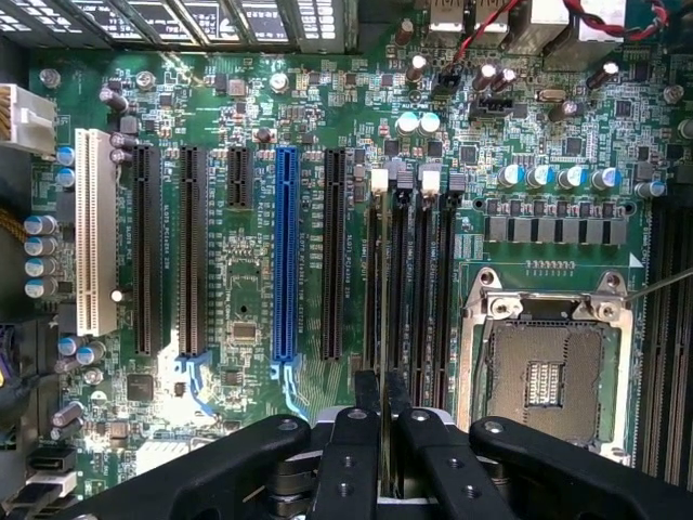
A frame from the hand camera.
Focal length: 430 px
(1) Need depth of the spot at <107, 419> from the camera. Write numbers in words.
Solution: twenty centimetres
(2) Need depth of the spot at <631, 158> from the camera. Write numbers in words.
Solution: nineteen centimetres
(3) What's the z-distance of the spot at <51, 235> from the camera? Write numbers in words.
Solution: nineteen centimetres
